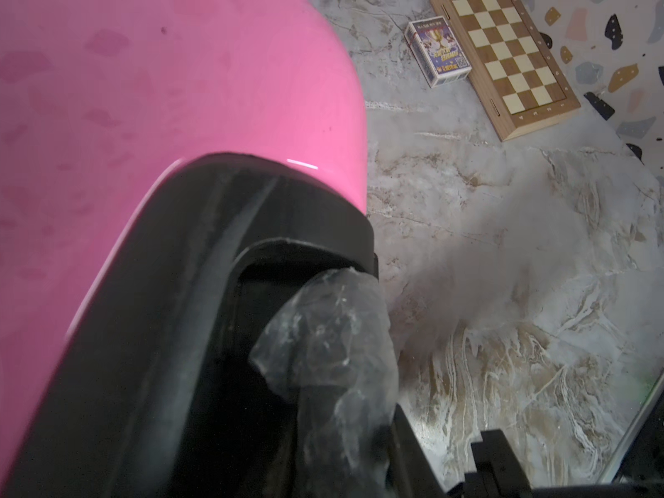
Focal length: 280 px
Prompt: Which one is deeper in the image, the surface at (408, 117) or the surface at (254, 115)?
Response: The surface at (408, 117) is deeper.

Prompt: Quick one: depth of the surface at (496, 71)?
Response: About 36.9 cm from the camera.

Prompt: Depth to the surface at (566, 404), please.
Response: Depth: 30.3 cm.

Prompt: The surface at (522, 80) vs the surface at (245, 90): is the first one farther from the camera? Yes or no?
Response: yes

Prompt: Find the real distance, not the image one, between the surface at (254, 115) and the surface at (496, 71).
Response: The distance is about 41.7 cm.

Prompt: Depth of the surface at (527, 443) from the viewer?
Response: Around 28.7 cm.

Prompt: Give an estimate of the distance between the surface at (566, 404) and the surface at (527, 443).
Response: ~6.6 cm

